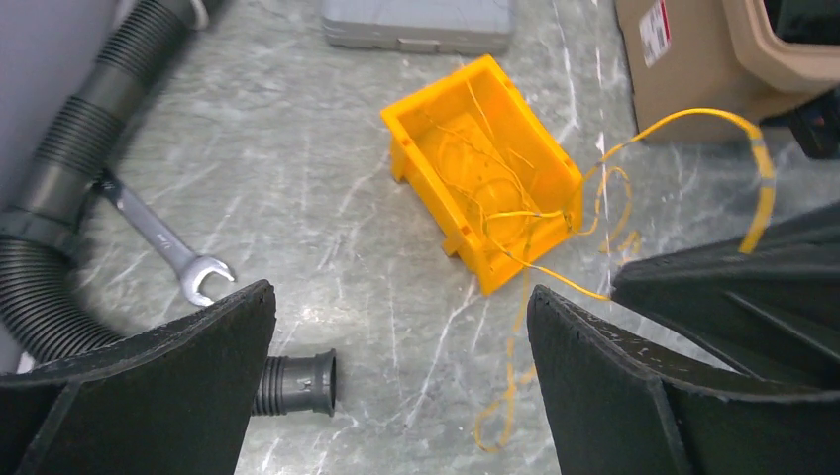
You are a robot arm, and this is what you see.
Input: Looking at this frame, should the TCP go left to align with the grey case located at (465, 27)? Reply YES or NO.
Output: NO
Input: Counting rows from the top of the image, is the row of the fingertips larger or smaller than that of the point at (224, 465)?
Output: The row number is smaller for the fingertips.
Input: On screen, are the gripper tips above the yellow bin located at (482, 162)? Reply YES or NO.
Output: NO.
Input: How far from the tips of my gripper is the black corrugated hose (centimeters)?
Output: I'd put it at 32.0 cm.
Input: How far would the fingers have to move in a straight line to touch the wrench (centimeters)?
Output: Something like 29.7 cm.
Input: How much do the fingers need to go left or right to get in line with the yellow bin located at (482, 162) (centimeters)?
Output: Maybe 7.0 cm to the right.
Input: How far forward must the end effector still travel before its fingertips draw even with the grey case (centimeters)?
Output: Looks like 35.6 cm.
